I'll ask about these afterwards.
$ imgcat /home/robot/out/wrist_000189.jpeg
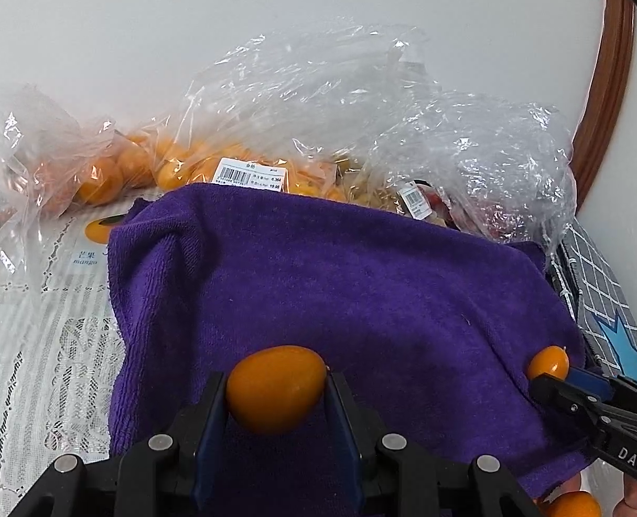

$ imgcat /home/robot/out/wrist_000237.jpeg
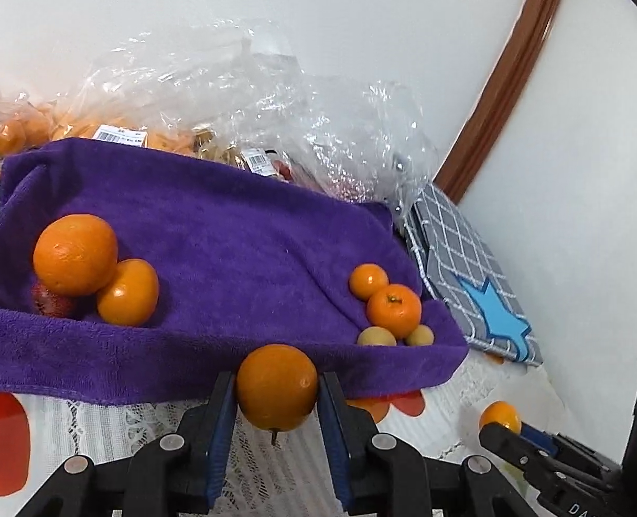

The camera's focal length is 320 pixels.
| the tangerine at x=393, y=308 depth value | 228 mm. |
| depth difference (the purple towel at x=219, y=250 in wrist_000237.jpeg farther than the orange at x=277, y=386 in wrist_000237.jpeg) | 131 mm. |
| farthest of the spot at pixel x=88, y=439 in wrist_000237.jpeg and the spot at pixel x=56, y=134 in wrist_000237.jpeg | The spot at pixel x=56, y=134 in wrist_000237.jpeg. |
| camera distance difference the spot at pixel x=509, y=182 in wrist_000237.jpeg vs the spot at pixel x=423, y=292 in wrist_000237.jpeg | 309 mm. |
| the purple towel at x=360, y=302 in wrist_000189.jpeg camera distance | 205 mm. |
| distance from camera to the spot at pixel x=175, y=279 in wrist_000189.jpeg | 145 mm. |
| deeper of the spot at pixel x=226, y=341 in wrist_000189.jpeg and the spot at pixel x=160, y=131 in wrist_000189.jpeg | The spot at pixel x=160, y=131 in wrist_000189.jpeg. |
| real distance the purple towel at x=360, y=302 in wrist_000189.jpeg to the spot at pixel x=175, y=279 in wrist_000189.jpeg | 115 mm. |
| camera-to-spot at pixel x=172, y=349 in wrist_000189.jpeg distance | 124 mm. |
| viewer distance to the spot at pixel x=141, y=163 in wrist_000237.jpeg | 243 mm. |
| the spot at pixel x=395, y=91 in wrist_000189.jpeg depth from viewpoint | 317 mm. |
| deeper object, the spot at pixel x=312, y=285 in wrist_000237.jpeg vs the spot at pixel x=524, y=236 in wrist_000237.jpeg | The spot at pixel x=524, y=236 in wrist_000237.jpeg. |
